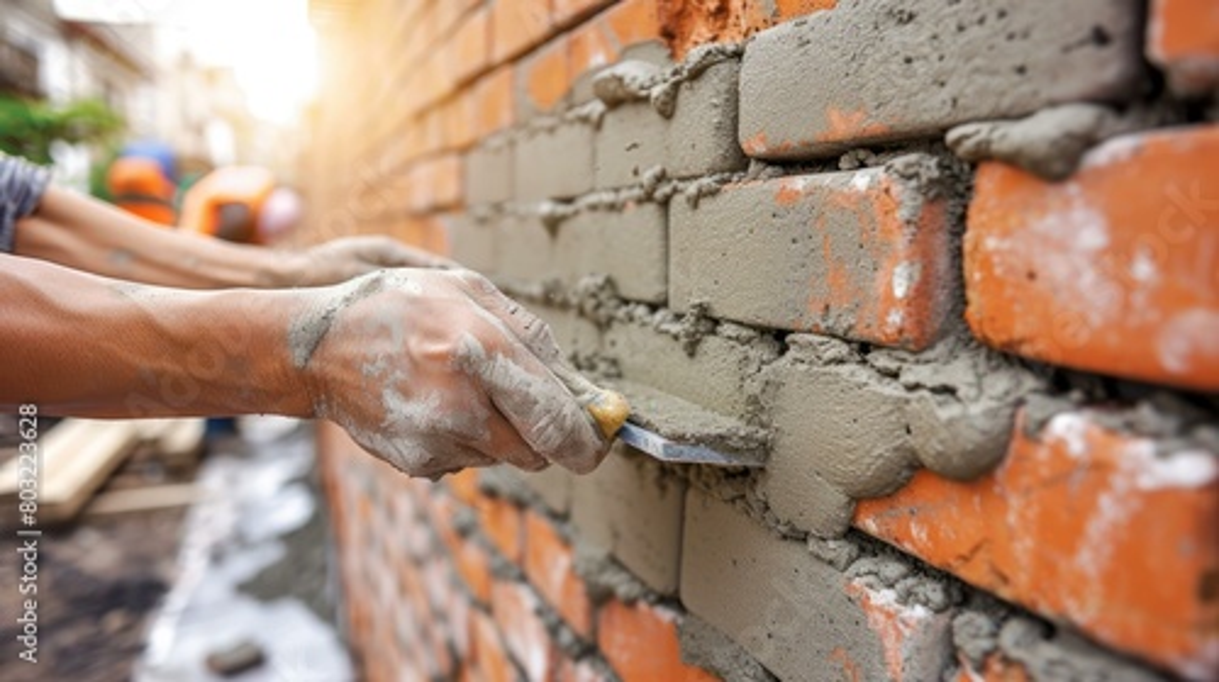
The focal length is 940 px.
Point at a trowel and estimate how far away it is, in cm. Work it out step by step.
Pixel: (652, 427)
Opposite edges: (557, 373), (761, 464)
Apparent span = sqrt((761 - 557)^2 + (464 - 373)^2) = 223 px
Actual span ≈ 12.2 cm
Depth = focal length * actual span / apparent span = 940 * 12.2 / 223 = 51.4 cm
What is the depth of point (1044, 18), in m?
0.356
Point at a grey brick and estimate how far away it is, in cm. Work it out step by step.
Pixel: (820, 256)
Opposite edges: (671, 247), (954, 264)
Apparent span = sqrt((954 - 671)^2 + (264 - 247)^2) = 284 px
Actual span ≈ 13.8 cm
Depth = focal length * actual span / apparent span = 940 * 13.8 / 284 = 45.7 cm
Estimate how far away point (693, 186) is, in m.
0.552
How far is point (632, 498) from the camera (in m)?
0.653
